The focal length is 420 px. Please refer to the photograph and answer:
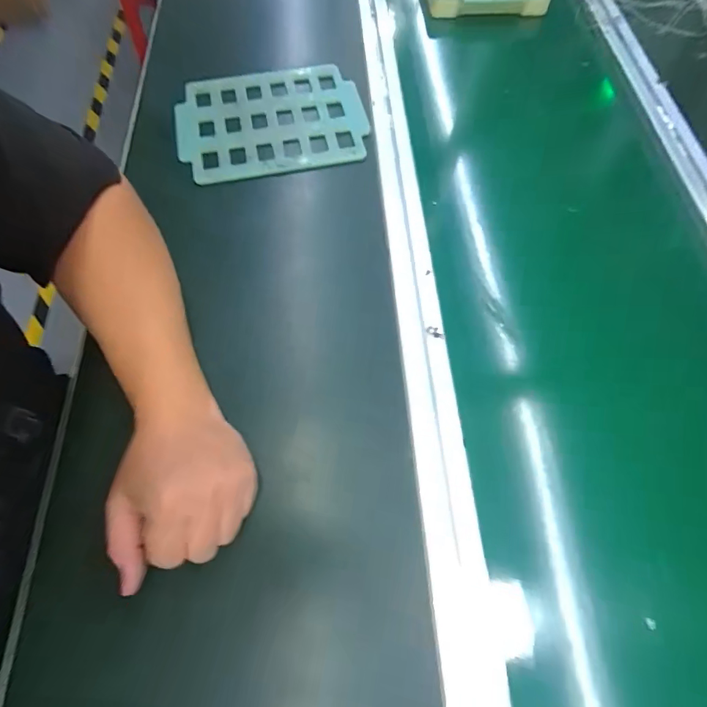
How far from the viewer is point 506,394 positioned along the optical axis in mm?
945

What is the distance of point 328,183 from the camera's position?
48.6 centimetres

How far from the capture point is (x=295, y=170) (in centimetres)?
48.8

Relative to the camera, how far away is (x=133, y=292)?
0.36 m

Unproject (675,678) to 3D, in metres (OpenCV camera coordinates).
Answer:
(0.500, 0.505, 0.652)

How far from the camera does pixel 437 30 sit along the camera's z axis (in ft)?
2.22

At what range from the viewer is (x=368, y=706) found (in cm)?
38.8

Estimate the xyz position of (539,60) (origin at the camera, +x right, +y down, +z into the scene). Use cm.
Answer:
(35.8, -56.4, 80.7)

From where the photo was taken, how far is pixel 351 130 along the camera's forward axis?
51.4 centimetres

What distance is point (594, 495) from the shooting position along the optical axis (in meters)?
0.82

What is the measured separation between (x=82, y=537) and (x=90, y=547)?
0.01 metres

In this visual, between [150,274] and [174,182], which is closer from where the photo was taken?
[150,274]

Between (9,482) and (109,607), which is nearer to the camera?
(9,482)

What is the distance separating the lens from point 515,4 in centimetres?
63.3

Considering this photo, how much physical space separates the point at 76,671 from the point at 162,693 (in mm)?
77

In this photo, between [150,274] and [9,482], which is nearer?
[9,482]

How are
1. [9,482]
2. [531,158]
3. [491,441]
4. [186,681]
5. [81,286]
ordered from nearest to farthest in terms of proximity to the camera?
[9,482] < [81,286] < [186,681] < [491,441] < [531,158]

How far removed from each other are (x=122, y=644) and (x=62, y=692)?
0.05 m

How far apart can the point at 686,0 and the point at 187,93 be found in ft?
2.41

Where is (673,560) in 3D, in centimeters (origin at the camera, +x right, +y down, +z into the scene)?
(54.8, 35.5, 71.9)

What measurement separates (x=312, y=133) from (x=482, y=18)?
0.41 m

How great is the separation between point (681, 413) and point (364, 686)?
27.60 inches

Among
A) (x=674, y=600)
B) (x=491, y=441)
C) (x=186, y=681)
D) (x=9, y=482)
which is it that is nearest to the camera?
(x=9, y=482)
